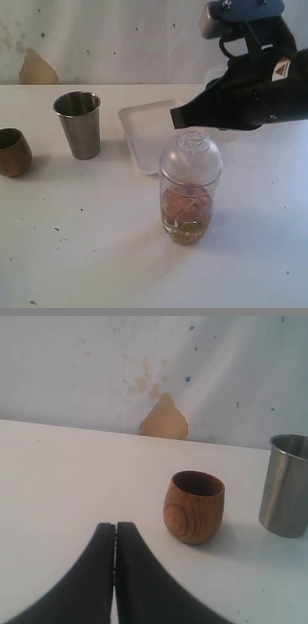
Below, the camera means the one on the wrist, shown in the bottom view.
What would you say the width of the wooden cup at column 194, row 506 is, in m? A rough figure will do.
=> 0.06 m
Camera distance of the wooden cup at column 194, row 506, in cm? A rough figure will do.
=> 31 cm
